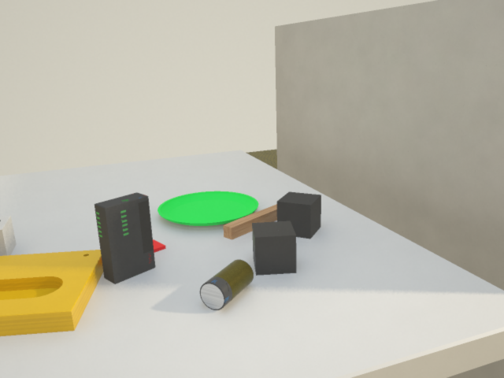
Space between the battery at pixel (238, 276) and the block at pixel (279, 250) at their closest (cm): 2.1 cm
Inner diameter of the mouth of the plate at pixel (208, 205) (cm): 13.0 cm
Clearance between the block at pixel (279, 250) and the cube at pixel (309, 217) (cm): 5.2 cm
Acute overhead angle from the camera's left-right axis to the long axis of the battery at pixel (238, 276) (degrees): 61°
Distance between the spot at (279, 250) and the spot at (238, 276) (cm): 5.9 cm
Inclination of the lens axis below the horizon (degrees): 16°
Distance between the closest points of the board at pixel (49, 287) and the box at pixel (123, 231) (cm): 0.4 cm
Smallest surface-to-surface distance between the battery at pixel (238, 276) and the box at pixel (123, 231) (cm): 8.6 cm
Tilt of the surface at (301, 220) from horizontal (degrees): 90°
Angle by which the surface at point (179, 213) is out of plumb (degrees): 90°
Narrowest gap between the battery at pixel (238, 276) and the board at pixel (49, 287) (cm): 10.1 cm
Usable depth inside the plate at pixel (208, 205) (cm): 0.8 cm
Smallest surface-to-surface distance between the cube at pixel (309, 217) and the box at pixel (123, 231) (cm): 15.3 cm
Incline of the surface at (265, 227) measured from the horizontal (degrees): 0°
